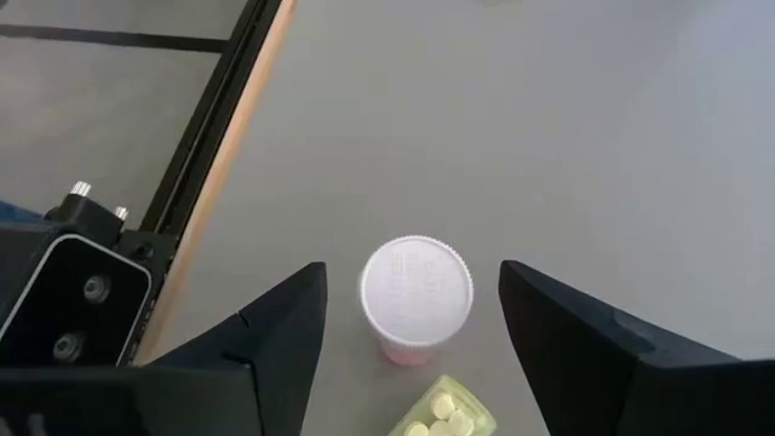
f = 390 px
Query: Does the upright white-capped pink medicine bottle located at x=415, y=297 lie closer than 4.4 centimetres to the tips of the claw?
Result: Yes
